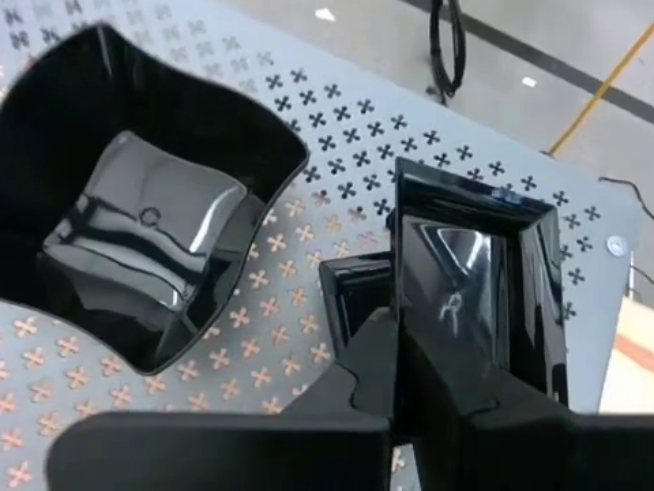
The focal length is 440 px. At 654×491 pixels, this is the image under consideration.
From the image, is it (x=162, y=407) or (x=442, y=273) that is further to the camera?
(x=162, y=407)

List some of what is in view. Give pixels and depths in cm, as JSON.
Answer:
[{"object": "square plate", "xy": [477, 295], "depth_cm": 12.4}, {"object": "wavy-edged plate", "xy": [116, 233], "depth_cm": 16.2}]

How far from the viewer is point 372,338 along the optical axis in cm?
8.4

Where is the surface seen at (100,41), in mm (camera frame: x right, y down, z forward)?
(-73, -66, 146)

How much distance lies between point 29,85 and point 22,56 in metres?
0.054

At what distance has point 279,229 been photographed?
17.3cm

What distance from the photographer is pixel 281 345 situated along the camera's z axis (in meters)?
0.160

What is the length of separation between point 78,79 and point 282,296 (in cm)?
9.9

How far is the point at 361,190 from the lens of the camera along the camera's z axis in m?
0.181

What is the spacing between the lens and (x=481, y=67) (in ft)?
4.598

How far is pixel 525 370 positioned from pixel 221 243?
110 mm

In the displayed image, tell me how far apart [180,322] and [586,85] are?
5.477ft

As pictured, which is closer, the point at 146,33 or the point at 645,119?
the point at 146,33

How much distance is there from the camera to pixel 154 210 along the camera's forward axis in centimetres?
16.6

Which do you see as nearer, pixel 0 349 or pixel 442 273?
pixel 442 273

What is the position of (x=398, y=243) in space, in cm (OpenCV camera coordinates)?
(1.9, 0.0, 11.3)

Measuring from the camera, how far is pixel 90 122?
0.503 feet

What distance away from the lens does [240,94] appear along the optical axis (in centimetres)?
14.5
